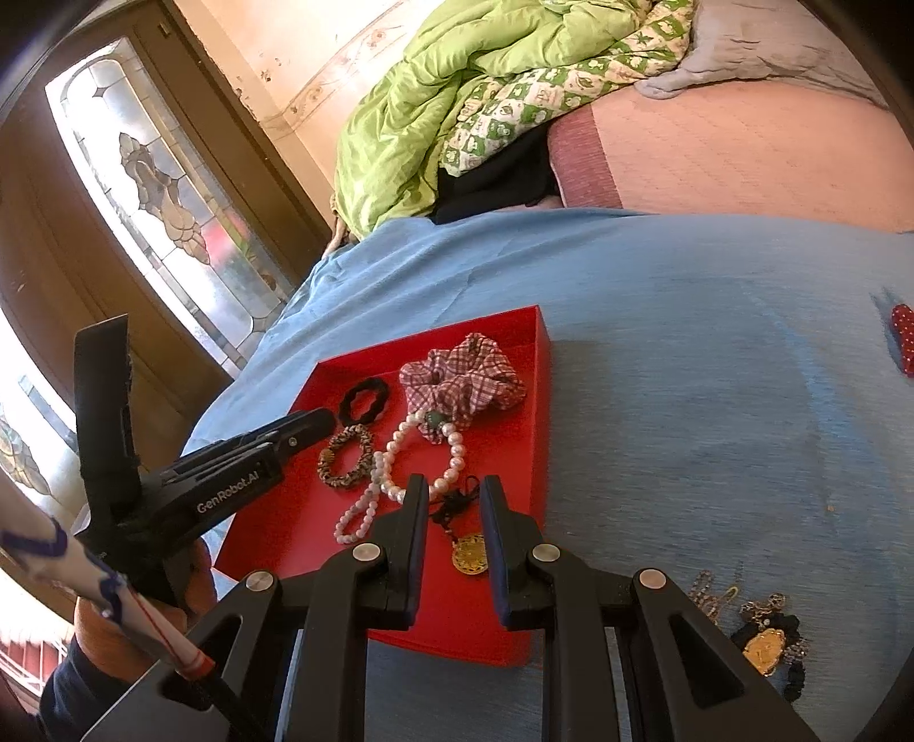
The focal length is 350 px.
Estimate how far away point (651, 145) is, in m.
0.318
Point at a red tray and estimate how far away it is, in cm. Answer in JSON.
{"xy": [284, 534], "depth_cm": 24.7}
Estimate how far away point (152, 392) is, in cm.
70.7
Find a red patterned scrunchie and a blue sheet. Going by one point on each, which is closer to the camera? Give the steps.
Red patterned scrunchie: pixel (458, 382), depth ≈ 23.6 cm
Blue sheet: pixel (734, 403), depth ≈ 15.9 cm
Compare the depths: 15.9 < 23.6
Answer: blue sheet
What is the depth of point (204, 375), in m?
0.824
